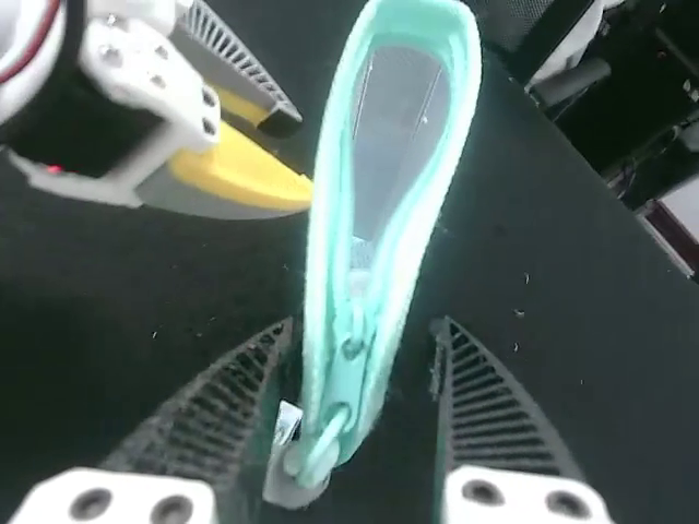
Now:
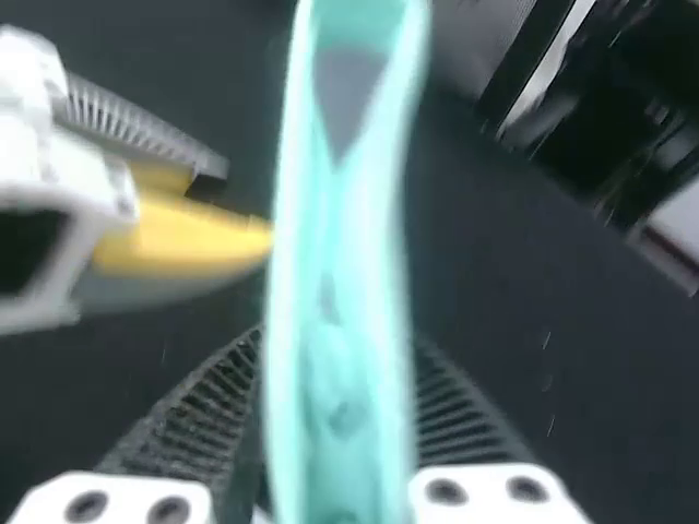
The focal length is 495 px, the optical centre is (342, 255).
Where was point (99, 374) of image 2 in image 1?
[148, 247]
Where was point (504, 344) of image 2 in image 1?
[480, 270]
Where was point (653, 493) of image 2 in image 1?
[586, 403]
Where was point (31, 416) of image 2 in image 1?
[92, 271]
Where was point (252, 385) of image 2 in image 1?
on the gripper
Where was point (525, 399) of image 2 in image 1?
[491, 315]
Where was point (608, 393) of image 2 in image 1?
[562, 321]
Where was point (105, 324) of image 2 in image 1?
[153, 209]
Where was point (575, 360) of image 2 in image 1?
[538, 291]
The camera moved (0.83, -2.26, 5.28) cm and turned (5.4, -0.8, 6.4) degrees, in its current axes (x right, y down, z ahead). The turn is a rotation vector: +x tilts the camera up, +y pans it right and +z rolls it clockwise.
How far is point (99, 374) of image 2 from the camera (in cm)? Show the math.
Match in image 1: (148, 247)
Lens distortion: small
With the camera's turn undone = (148, 247) rotated by (-5.4, 0.8, -6.4) degrees = (158, 315)
Disparity in x = 158 - 99 = 59 px
Pixels from centre = 158 - 342 = -184 px
Depth = (focal length · move right - pixels from centre · move ahead) / disparity = (495 · 0.83 - (-184) · 5.28) / 59 = (410.85 - (-971.52)) / 59 = 1382.37 / 59 = 23.4 cm
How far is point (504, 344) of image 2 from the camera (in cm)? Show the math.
Match in image 1: (480, 270)
Lens distortion: small
With the camera's turn undone = (480, 270) rotated by (-5.4, 0.8, -6.4) degrees = (492, 301)
Disparity in y = 301 - 344 = -43 px
Pixels from centre = 301 - 255 = 46 px
Depth = (focal length · move down - pixels from centre · move ahead) / disparity = (495 · (-2.26) - 46 · 5.28) / (-43) = (-1118.7 - 242.88) / (-43) = -1361.58 / (-43) = 31.7 cm
